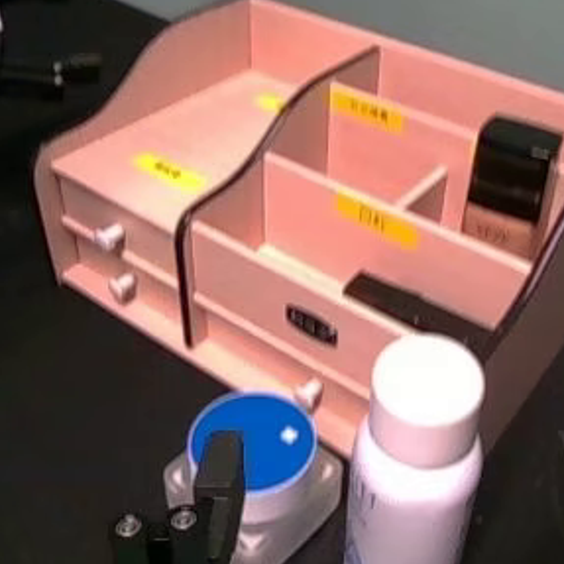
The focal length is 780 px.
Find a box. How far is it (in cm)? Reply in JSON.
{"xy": [280, 152], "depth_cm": 42.9}
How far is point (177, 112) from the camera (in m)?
0.50
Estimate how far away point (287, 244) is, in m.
0.44
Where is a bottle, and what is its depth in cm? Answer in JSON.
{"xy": [419, 451], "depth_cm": 23.6}
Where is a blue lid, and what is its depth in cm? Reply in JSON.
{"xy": [280, 437], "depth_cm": 32.8}
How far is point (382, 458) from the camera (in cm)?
24.5
